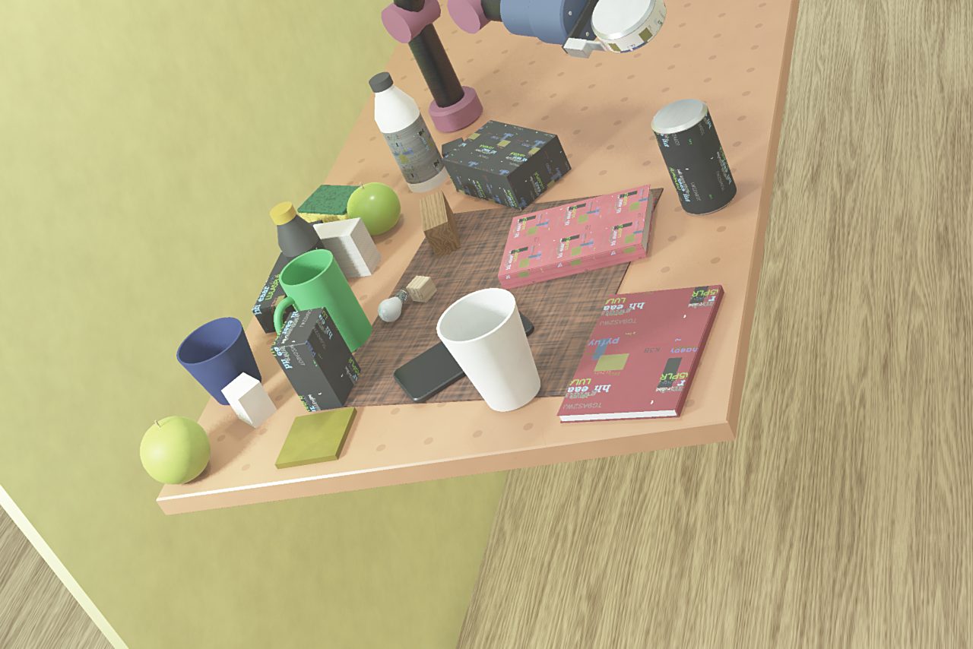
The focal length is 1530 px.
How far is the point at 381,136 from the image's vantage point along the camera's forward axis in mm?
2254

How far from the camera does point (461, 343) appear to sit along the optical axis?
1543mm

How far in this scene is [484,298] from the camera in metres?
1.607

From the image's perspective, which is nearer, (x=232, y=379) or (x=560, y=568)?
(x=232, y=379)

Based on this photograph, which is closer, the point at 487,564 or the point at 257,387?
the point at 257,387

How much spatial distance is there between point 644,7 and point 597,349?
0.418m

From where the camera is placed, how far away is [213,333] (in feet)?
6.089

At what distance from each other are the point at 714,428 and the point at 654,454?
4.838ft

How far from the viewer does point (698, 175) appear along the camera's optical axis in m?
1.719

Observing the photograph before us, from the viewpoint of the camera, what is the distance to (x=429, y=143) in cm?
204.2

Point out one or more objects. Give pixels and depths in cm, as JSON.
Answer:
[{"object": "bottle", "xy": [407, 135], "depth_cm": 201.7}]

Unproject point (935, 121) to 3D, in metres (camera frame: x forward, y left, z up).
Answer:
(3.448, -1.014, 0.457)

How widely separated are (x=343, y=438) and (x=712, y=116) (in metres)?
0.636

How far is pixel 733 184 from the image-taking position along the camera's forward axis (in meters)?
1.755

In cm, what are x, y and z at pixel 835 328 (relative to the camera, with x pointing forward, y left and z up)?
(302.0, -69.1, -0.8)

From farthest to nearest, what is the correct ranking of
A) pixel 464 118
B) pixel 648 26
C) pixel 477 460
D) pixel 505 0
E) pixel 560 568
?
pixel 560 568 → pixel 464 118 → pixel 505 0 → pixel 648 26 → pixel 477 460

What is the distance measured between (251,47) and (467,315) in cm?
99.3

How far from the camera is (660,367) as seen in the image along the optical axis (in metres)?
1.551
